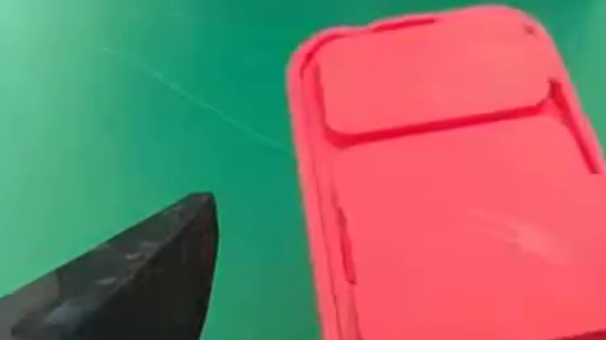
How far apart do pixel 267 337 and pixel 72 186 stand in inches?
2.99

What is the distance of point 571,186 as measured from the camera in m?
0.083

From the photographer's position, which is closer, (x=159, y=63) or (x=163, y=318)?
(x=163, y=318)

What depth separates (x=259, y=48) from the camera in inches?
8.30

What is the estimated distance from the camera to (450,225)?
82 millimetres

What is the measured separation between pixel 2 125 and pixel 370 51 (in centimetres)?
15.0

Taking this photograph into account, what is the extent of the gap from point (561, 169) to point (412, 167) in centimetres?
2.1

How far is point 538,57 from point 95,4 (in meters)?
0.182

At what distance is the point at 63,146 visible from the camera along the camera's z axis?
19.7cm

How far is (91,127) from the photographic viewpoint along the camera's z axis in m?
0.199

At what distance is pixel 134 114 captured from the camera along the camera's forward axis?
201 millimetres

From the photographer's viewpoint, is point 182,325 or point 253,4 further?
point 253,4

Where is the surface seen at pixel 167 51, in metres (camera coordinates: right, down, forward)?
(-0.047, -0.041, 0.213)

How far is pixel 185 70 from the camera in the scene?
208mm

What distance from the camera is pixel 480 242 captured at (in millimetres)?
81

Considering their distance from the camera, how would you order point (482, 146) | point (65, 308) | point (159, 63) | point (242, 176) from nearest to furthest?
point (65, 308) → point (482, 146) → point (242, 176) → point (159, 63)

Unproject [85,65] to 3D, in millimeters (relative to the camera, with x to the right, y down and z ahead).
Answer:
(-74, -36, 213)

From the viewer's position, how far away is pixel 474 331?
0.075 metres

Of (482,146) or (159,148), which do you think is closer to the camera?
(482,146)

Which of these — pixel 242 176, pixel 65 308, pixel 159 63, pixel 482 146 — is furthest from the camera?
pixel 159 63

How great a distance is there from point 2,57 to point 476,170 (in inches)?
7.43

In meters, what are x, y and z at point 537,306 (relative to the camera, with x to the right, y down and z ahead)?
(0.029, 0.017, 0.076)
